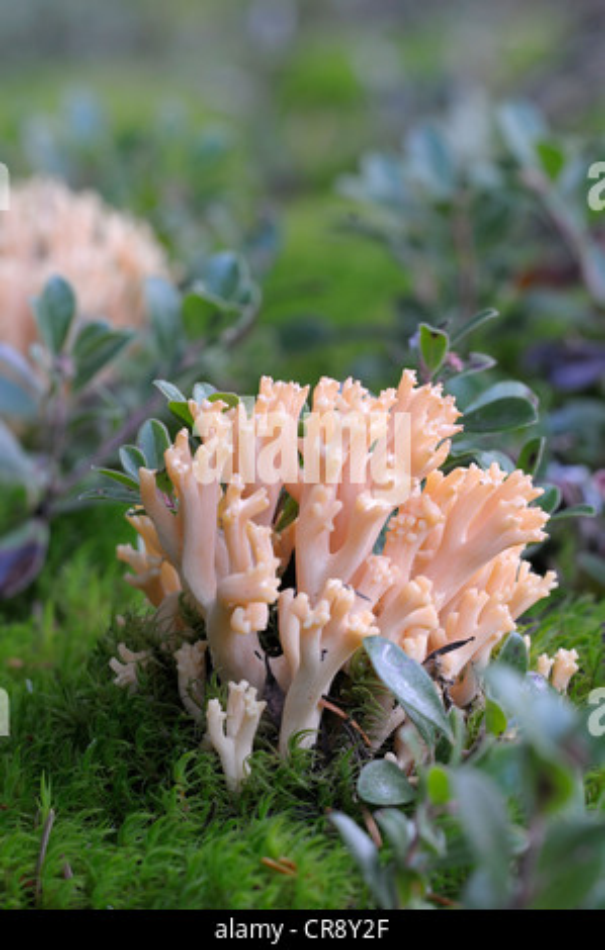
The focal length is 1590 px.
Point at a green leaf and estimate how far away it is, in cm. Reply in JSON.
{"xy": [484, 827], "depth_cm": 28.1}
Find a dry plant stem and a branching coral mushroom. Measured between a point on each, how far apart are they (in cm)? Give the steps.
Dry plant stem: pixel (43, 853), depth ≈ 34.4 cm
Branching coral mushroom: pixel (332, 548), depth ≈ 37.1 cm
Difference across the image ≈ 9.0 cm
Depth difference = 37.1 - 34.4 = 2.7 cm
Total distance = √(difference across the image² + depth difference²) = √(9.0² + 2.7²) = 9.4 cm
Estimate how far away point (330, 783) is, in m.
0.355
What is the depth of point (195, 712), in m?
0.369
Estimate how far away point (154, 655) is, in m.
0.384
